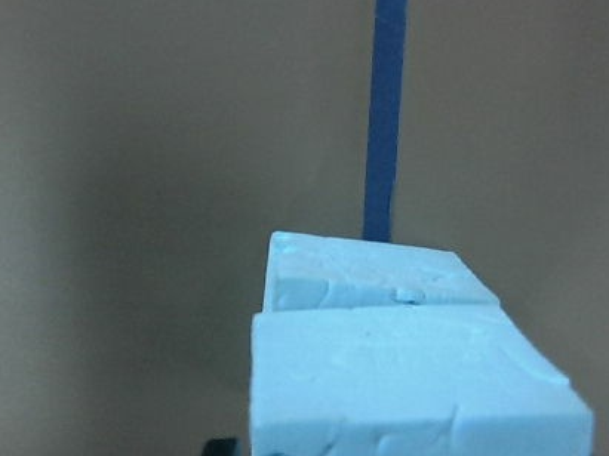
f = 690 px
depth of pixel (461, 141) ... 24.9 cm
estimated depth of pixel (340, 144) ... 24.9 cm
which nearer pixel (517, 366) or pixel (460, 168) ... Pixel (517, 366)
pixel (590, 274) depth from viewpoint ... 26.0 cm
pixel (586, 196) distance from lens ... 25.4 cm
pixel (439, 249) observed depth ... 25.6 cm
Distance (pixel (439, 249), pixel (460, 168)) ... 3.1 cm
